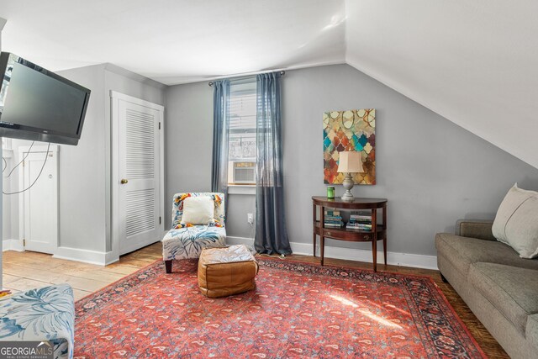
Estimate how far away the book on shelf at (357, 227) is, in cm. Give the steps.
Opposite edges: (345, 226), (371, 228)
Physical span ≈ 27.8 cm
Span in pixels = sqrt((371 - 345)^2 + (228 - 226)^2) = 26 px
Focal length ≈ 260 px
Depth = focal length * physical span / span in pixels = 260 * 27.8 / 26 = 278.0 cm
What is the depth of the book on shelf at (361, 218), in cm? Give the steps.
Opposite edges: (349, 216), (371, 218)
Physical span ≈ 24.1 cm
Span in pixels = sqrt((371 - 349)^2 + (218 - 216)^2) = 22 px
Depth = focal length * physical span / span in pixels = 260 * 24.1 / 22 = 284.8 cm
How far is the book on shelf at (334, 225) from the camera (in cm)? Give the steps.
Opposite edges: (324, 225), (343, 225)
Physical span ≈ 21.3 cm
Span in pixels = 343 - 324 = 19 px
Depth = focal length * physical span / span in pixels = 260 * 21.3 / 19 = 291.5 cm
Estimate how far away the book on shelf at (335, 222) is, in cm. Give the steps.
Opposite edges: (324, 222), (343, 222)
Physical span ≈ 21.6 cm
Span in pixels = 343 - 324 = 19 px
Depth = focal length * physical span / span in pixels = 260 * 21.6 / 19 = 295.6 cm
